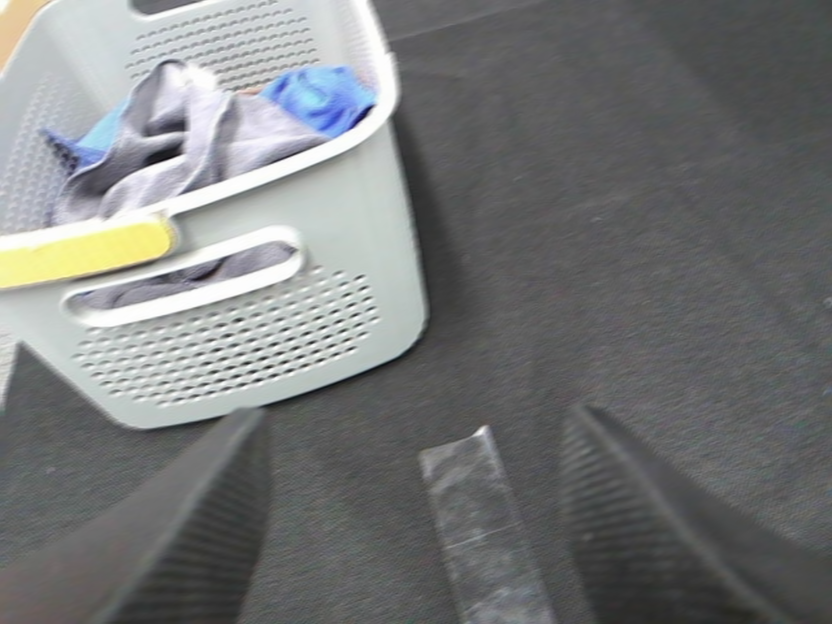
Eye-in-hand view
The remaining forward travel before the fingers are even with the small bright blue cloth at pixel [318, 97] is 430 mm.
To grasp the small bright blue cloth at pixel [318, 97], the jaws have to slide left.
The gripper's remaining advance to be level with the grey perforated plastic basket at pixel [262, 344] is 252 mm.
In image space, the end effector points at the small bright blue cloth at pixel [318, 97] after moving up.
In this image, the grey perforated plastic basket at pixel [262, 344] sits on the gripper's left.
